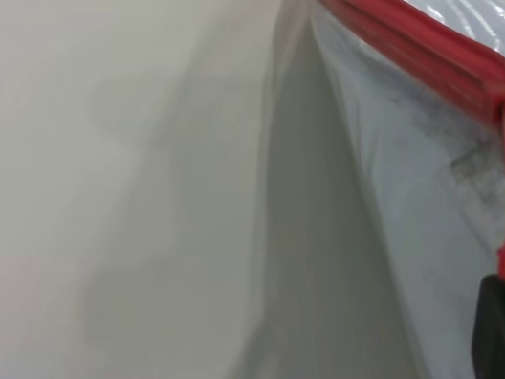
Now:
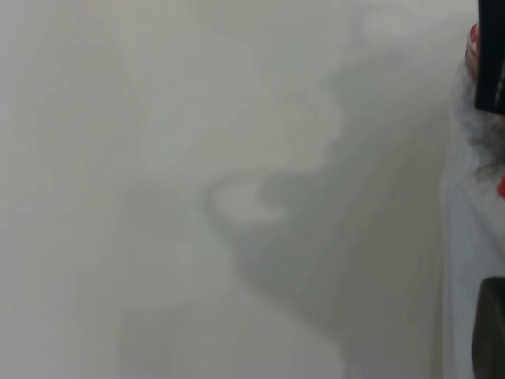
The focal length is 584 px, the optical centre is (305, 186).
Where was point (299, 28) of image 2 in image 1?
out of view
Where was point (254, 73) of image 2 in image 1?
out of view
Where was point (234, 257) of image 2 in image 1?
out of view
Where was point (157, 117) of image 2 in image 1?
out of view
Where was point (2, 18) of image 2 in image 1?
out of view
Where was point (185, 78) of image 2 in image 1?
out of view
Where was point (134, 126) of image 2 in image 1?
out of view
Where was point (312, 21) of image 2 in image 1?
out of view
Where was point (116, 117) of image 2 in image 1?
out of view
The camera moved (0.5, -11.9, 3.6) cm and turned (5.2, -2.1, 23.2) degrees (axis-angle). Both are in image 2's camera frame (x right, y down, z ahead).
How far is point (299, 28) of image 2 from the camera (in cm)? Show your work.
Same point in image 1: out of view, so can't triangulate
Depth ≈ 25.3 cm
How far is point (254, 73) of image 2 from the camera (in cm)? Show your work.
Same point in image 1: out of view, so can't triangulate
Depth ≈ 23.7 cm
